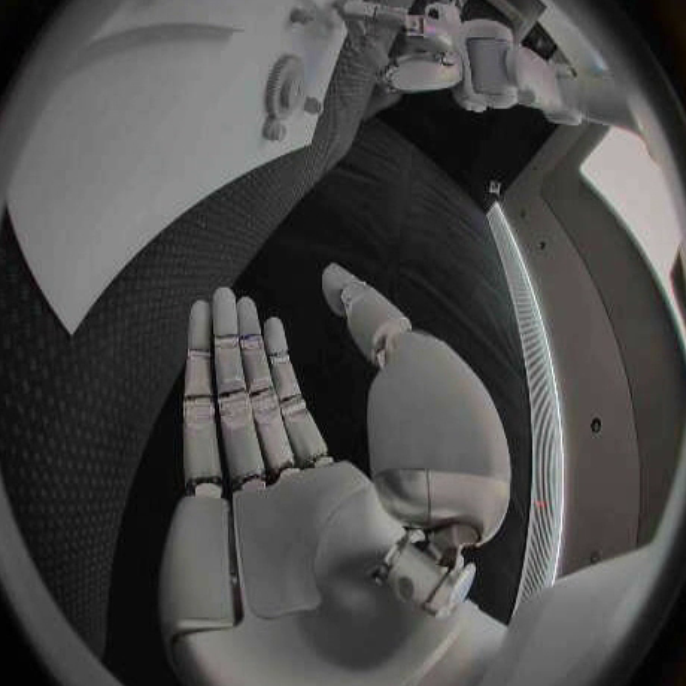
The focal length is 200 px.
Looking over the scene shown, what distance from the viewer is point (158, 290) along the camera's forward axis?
12.7 centimetres

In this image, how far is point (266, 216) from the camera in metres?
0.29

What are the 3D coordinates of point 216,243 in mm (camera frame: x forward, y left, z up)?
(194, 144, 93)

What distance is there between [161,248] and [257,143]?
13.4 centimetres

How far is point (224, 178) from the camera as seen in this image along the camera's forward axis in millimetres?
147

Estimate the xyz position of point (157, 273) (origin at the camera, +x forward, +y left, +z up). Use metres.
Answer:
(0.118, 0.151, 0.047)

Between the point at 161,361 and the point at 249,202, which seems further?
the point at 249,202

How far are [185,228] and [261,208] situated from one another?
0.16 m

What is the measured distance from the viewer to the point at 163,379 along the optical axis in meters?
0.17

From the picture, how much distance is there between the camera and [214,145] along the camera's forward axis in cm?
11.2

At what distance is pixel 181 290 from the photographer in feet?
0.53

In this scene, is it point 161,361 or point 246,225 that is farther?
point 246,225

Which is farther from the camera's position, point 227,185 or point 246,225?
point 246,225

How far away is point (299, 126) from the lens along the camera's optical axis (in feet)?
0.73

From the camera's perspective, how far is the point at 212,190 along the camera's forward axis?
0.455 feet

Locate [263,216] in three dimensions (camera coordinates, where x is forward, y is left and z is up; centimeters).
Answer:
(28.3, 12.6, 16.2)

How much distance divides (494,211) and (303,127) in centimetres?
344.7

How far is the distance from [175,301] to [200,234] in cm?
5.9

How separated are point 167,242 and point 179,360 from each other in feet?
0.44

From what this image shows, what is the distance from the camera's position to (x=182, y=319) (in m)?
0.18
